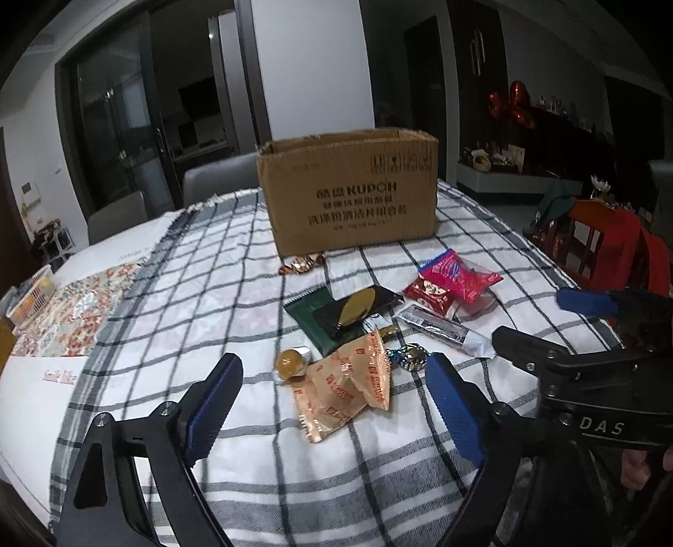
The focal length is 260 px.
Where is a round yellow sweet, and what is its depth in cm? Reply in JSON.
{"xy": [289, 363], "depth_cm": 21.1}
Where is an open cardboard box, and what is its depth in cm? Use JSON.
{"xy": [349, 198], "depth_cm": 31.5}
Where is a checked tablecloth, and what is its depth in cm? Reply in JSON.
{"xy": [210, 274], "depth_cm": 36.3}
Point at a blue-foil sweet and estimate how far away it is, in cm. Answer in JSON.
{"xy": [410, 357], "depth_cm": 19.8}
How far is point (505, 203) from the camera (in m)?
2.155
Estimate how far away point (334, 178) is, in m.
0.297
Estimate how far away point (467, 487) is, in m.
0.118
